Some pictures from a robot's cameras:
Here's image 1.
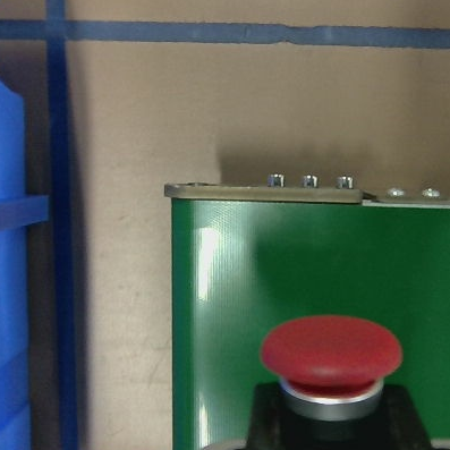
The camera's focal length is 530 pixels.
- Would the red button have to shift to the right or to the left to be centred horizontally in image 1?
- left
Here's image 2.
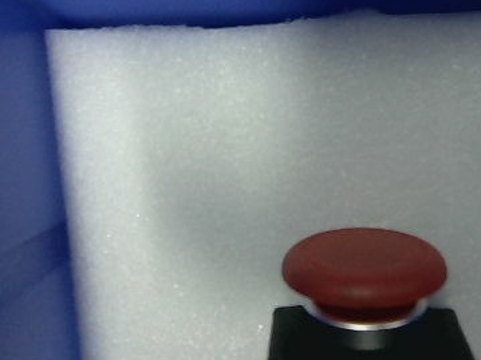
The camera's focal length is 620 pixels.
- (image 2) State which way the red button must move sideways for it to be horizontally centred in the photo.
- left
